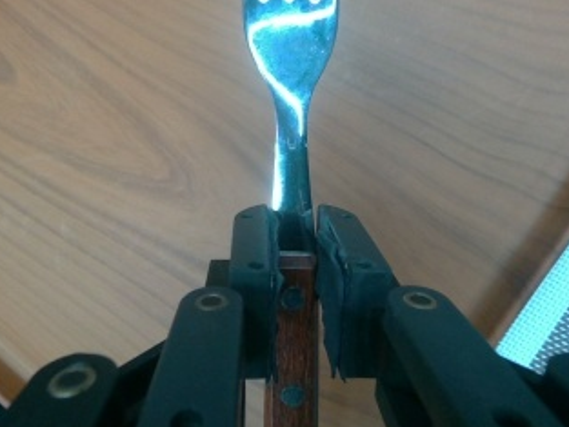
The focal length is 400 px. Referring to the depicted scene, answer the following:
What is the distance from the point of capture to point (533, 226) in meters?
0.14

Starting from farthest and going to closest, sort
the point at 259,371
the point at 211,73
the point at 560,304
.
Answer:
the point at 211,73
the point at 560,304
the point at 259,371

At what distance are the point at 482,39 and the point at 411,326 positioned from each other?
123 mm

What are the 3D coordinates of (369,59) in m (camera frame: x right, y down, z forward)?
(0.032, -0.058, 0.151)

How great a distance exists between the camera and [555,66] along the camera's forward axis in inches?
5.51

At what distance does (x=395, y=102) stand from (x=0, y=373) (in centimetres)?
20.3

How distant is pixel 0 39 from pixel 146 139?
0.09 m

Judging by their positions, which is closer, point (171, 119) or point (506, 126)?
point (506, 126)

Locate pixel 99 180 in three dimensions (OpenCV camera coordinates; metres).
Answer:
(-0.082, -0.014, 0.169)

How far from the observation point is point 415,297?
0.07 metres

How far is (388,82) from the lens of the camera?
0.491 ft

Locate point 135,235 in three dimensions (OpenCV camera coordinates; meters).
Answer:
(-0.064, 0.009, 0.165)

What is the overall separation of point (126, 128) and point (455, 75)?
132mm

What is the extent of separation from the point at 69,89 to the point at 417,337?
17.8 centimetres

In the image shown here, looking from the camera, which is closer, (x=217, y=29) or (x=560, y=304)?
(x=560, y=304)

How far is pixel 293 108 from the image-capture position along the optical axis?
9.4 centimetres

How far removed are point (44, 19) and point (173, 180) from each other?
0.335 ft

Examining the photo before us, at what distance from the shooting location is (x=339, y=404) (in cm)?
14.9

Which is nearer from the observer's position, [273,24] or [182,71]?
[273,24]

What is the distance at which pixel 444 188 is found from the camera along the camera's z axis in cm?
14.5

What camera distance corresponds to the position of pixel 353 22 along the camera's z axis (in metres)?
0.15

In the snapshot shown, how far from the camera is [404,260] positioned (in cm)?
14.6

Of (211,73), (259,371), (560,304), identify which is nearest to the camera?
(259,371)
